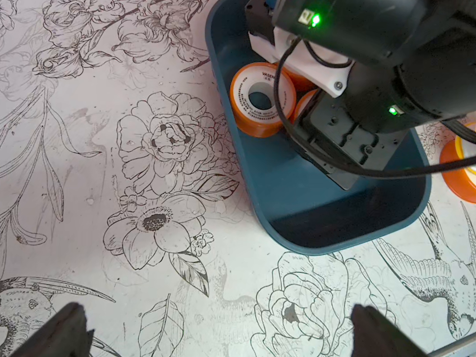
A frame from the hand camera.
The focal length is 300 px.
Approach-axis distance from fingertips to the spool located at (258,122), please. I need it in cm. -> Around 22 cm to go.
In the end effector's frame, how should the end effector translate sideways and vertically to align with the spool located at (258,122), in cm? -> You'd move 4 cm right and 3 cm down.
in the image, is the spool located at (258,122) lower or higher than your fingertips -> The spool located at (258,122) is higher in the image.
